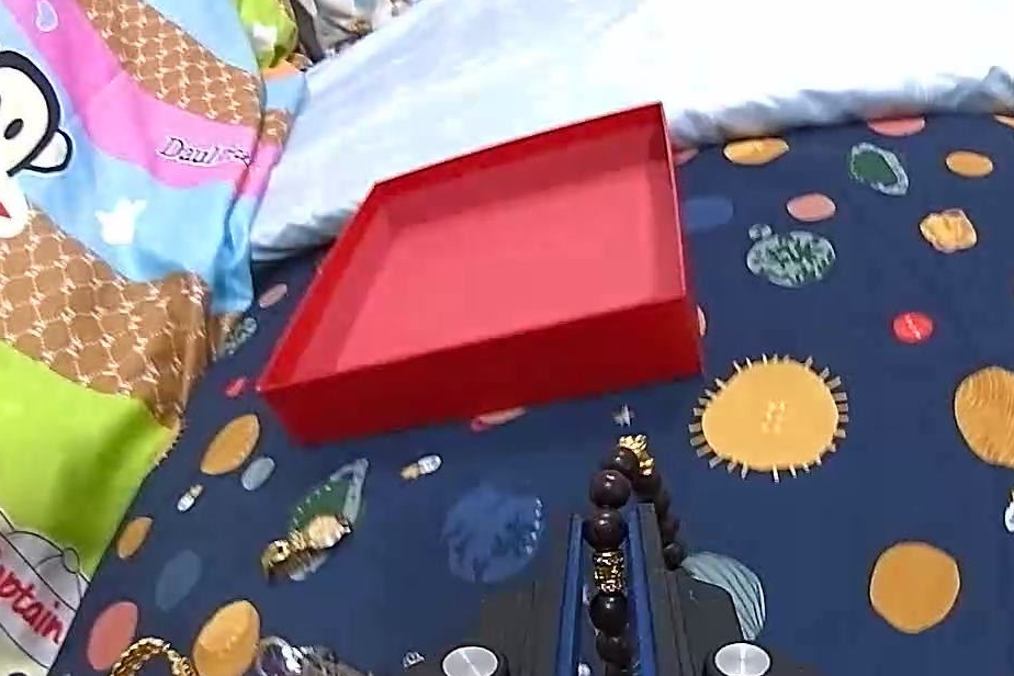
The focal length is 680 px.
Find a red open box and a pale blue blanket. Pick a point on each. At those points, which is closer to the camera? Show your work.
Red open box: pixel (495, 372), depth ≈ 32.8 cm
Pale blue blanket: pixel (822, 13), depth ≈ 58.8 cm
Comparison: 32.8 < 58.8
Closer to the camera: red open box
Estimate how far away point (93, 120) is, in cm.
54.6
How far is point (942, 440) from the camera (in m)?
0.260
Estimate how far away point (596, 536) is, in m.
0.128
